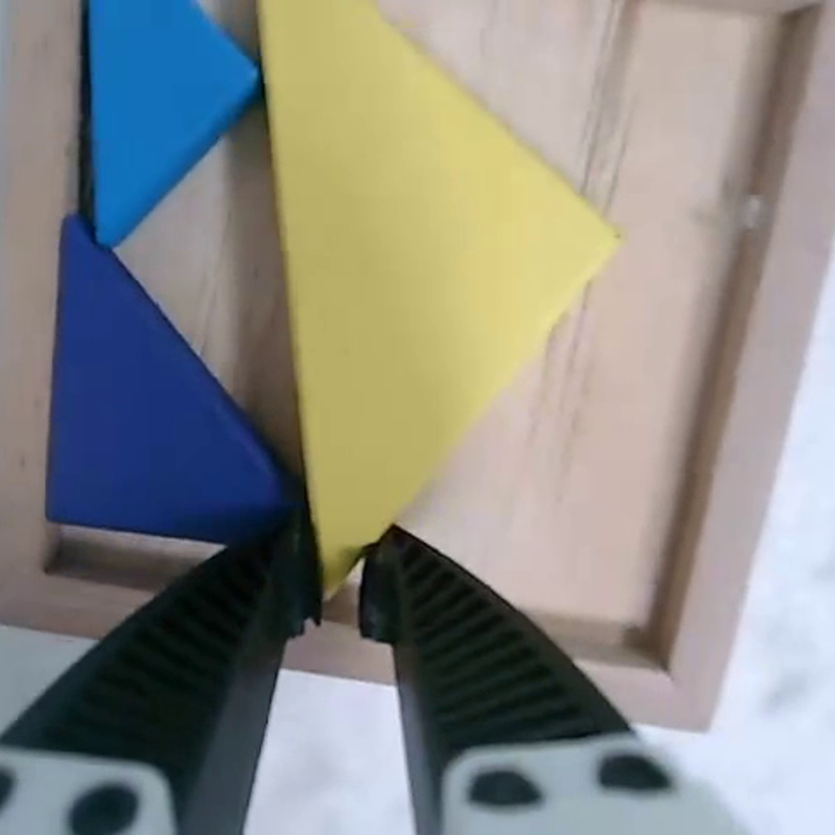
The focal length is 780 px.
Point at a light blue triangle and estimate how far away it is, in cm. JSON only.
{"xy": [152, 98], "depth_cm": 11.8}
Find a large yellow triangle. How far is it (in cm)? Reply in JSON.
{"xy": [404, 280], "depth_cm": 12.1}
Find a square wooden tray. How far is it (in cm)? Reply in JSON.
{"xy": [734, 435], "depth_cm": 12.2}
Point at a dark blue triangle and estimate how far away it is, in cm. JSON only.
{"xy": [134, 428], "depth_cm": 13.0}
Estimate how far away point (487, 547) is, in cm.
13.2
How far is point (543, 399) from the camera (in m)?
0.127
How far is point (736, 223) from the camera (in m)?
0.117
